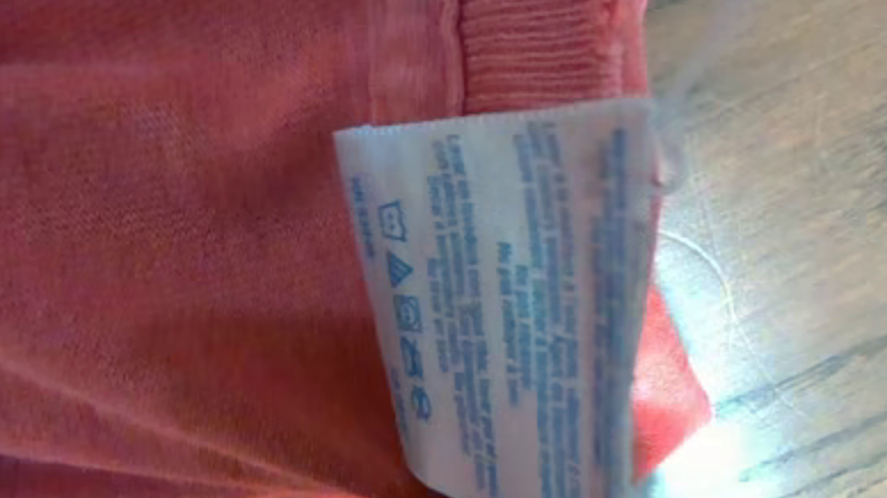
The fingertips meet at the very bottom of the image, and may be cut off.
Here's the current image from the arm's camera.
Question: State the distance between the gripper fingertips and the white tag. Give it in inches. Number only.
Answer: 1.2

